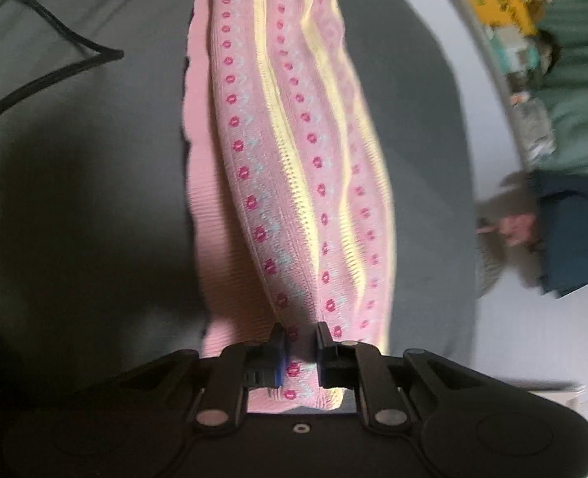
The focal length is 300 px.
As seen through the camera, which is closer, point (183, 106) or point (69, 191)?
point (69, 191)

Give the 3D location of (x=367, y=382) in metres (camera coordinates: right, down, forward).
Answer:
(0.019, 0.036, 0.069)

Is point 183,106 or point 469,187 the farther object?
point 469,187

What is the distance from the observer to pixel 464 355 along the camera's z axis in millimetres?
500

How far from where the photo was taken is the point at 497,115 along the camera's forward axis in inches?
33.05

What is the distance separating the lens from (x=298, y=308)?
137 mm

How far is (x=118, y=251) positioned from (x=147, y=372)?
0.277 feet

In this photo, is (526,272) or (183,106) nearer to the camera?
(183,106)

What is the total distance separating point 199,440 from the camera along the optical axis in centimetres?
4.5

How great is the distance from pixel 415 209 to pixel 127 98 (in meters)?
0.347

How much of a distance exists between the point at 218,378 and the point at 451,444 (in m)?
0.057

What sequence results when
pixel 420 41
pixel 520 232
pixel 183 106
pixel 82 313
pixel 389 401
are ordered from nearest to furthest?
pixel 389 401 < pixel 82 313 < pixel 183 106 < pixel 420 41 < pixel 520 232

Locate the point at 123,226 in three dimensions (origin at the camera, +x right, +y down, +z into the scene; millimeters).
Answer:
(-87, -8, 138)

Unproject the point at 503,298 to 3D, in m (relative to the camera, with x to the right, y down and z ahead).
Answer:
(1.130, 0.307, 1.333)

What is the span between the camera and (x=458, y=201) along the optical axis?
20.80 inches

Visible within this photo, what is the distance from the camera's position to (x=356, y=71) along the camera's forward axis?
0.315 metres

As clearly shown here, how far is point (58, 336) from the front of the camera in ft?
0.351

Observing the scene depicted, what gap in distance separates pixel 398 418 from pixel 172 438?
4.5 cm

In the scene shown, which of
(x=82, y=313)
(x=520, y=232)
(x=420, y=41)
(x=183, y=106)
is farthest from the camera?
(x=520, y=232)

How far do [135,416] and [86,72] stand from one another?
0.567 ft

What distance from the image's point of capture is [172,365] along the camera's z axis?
0.250 ft

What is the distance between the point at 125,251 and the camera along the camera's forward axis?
0.449 ft

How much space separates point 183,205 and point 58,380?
0.382ft
